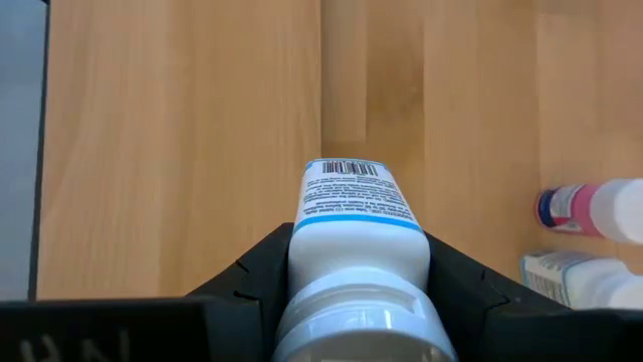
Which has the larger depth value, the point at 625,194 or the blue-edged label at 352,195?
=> The point at 625,194.
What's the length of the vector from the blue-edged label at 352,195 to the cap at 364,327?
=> Around 4.6 cm.
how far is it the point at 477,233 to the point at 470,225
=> Around 0.8 cm.
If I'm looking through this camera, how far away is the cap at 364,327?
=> Around 6.1 cm.
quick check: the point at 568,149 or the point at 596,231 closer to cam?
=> The point at 596,231.
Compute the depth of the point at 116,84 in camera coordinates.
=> Around 23.9 cm.
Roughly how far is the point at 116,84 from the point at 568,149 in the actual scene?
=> Around 35.7 cm.
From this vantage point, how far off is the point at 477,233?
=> Around 26.0 cm.
